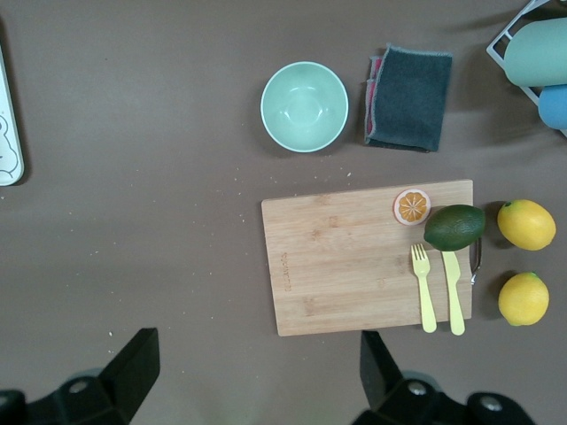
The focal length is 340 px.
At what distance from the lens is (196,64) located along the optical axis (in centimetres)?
51.1

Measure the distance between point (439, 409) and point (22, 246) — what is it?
2.254ft

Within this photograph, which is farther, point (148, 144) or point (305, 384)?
point (305, 384)

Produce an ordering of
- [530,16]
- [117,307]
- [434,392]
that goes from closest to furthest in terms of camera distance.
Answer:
[434,392] → [530,16] → [117,307]

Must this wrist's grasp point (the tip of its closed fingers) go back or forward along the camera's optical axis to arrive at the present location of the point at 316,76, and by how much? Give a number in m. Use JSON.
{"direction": "forward", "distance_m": 0.309}

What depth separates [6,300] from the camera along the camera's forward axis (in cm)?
59.8

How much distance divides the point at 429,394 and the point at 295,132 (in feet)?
1.465

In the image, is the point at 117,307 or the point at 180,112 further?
the point at 117,307

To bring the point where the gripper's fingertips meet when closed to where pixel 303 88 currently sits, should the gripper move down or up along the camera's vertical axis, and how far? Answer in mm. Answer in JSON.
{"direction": "up", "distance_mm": 241}

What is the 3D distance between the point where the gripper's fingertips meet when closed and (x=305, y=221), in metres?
0.384

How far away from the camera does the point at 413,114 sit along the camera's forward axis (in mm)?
501

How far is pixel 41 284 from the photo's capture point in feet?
1.940

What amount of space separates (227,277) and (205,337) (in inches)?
4.87

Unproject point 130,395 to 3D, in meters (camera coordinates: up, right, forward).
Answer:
(-0.065, -0.056, 0.122)

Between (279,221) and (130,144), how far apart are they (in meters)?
0.265

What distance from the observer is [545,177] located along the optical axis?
0.533 m

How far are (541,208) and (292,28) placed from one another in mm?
451

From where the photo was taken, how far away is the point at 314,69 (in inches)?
18.27

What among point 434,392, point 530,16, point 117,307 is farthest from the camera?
point 117,307

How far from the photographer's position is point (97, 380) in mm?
115

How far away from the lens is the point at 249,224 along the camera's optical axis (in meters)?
0.562

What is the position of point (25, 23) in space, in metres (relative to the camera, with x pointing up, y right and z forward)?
(0.282, -0.385, 0.504)

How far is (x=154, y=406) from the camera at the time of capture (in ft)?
2.112

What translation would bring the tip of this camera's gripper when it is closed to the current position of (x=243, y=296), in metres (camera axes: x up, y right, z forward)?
(-0.082, -0.062, 0.425)

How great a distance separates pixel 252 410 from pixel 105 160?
51.6 centimetres

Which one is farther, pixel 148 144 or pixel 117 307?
pixel 117 307

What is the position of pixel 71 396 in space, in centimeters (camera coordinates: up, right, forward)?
(-5.4, -6.3, 10.0)
